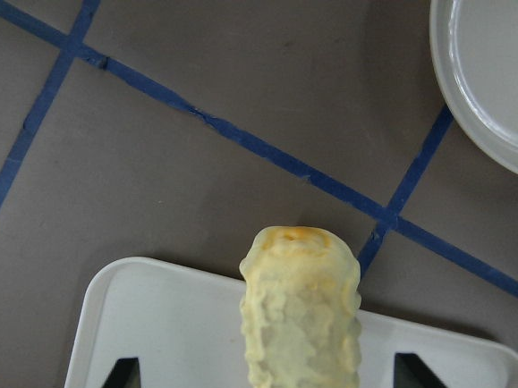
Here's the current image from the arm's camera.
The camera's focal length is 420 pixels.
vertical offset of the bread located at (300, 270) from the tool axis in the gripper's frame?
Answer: 20 mm up
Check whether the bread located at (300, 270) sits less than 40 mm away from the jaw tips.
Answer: No
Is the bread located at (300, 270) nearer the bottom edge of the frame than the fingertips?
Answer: No
